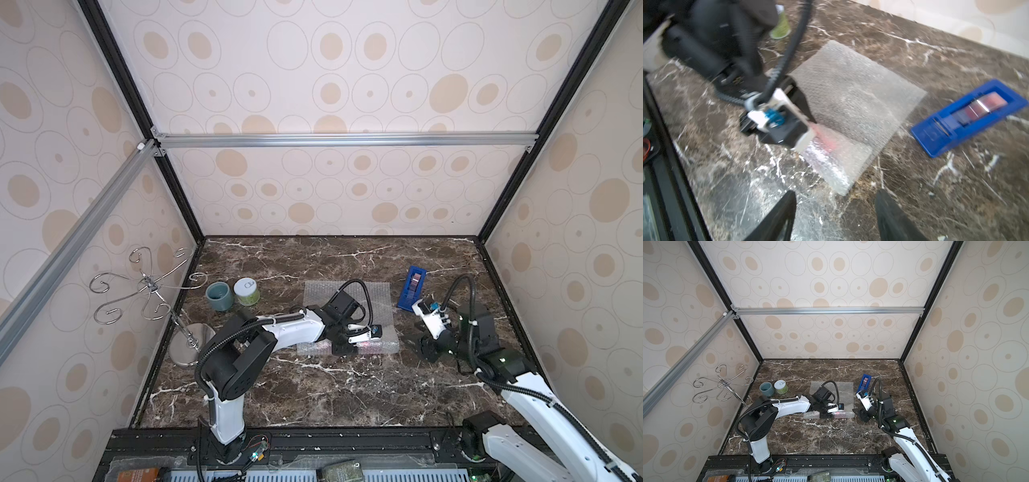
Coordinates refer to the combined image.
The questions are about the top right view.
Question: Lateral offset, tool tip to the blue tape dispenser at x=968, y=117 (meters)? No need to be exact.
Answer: My estimate is 0.21 meters right.

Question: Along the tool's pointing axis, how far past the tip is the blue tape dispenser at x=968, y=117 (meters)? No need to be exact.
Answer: The blue tape dispenser at x=968, y=117: 0.13 meters.

